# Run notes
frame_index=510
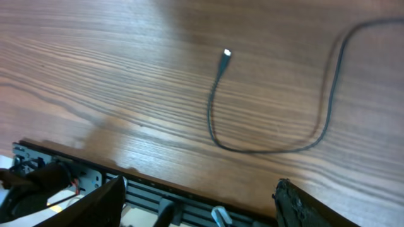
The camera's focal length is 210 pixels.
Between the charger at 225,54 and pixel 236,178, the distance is 22 centimetres.
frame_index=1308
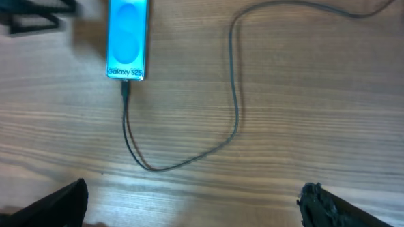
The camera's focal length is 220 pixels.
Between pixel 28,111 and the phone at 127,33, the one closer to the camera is the phone at 127,33.
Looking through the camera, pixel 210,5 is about 33 centimetres away.
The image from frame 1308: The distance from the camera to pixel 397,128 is 29 centimetres.
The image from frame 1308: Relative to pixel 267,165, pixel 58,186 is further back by 9 centimetres.
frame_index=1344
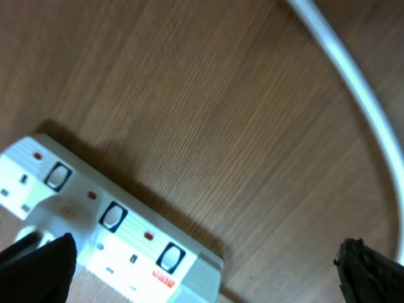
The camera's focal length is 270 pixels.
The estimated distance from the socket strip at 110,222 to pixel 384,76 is 21 centimetres.
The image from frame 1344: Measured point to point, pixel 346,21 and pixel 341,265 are 15 centimetres apart.
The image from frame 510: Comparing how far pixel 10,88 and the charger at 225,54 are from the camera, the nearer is the charger at 225,54.
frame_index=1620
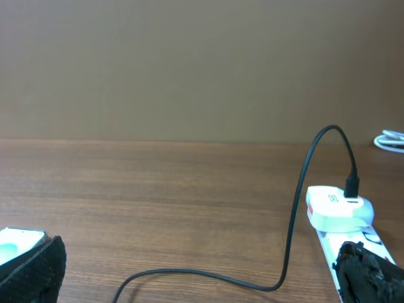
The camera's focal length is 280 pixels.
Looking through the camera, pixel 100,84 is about 61 centimetres away.
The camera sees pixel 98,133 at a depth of 66 centimetres.
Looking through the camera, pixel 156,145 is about 63 centimetres away.
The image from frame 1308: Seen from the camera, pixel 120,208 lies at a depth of 39 centimetres.
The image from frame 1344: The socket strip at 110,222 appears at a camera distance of 21 centimetres.
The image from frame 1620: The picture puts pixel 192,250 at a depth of 35 centimetres.
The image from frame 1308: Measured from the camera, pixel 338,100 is 30 centimetres away.
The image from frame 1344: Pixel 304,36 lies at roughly 17 centimetres from the camera.
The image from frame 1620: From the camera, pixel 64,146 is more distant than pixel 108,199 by 19 centimetres.
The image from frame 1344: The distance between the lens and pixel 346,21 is 17 centimetres.
